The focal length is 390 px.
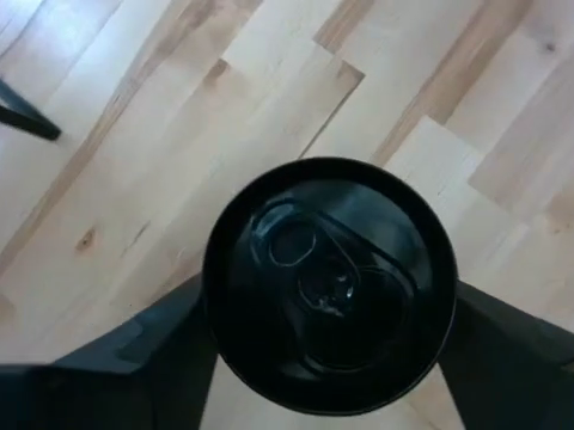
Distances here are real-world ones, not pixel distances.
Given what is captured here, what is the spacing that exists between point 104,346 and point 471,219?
21.6cm

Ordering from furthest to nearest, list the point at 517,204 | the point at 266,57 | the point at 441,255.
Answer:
the point at 266,57, the point at 517,204, the point at 441,255

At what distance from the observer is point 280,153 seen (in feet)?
0.819

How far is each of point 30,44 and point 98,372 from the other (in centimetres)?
32.8

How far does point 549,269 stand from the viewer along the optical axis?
8.58 inches

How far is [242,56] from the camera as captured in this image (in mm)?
261

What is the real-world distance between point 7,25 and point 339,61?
0.828 ft

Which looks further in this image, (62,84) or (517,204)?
(62,84)

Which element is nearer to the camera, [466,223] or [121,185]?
[466,223]

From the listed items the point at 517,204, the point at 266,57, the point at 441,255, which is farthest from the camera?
the point at 266,57

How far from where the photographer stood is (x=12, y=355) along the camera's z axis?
0.865 ft

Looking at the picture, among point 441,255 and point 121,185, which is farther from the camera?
point 121,185

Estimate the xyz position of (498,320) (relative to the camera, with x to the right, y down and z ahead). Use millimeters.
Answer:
(41, 20, 74)

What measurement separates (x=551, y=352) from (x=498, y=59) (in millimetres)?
226

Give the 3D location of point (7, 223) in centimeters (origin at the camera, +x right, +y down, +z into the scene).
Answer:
(-20.0, 0.6, 27.5)

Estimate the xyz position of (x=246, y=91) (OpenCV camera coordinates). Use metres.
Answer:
(-0.027, -0.082, 0.258)

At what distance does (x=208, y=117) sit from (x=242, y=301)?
19.6 centimetres

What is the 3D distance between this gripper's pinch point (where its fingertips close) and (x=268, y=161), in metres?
0.152

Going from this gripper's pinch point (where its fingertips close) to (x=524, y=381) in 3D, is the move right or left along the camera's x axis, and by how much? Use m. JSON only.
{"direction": "right", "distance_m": 0.030}

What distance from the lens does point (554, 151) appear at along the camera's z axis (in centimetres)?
22.4

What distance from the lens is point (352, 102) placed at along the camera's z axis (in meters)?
0.246

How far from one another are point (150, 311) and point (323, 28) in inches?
9.14

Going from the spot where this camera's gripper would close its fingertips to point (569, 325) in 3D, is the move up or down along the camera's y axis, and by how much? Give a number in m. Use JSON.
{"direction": "down", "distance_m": 0.042}

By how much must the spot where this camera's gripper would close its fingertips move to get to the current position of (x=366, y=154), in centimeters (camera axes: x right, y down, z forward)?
(3.9, -5.8, 13.2)

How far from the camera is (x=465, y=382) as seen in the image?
0.083 meters

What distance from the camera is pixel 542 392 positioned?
61 mm

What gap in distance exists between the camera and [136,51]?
0.273 m
